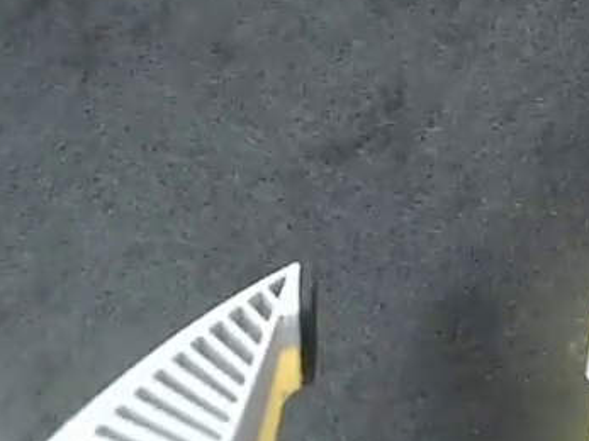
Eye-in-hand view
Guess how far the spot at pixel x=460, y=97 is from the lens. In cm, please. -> 17.4 cm
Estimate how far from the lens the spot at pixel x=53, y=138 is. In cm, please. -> 18.9 cm
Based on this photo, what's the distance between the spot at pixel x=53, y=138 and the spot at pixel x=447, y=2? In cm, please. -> 10.0 cm
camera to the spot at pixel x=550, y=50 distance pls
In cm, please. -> 17.3 cm
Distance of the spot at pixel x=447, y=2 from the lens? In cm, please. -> 17.9 cm
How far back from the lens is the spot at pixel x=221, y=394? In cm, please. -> 10.1 cm
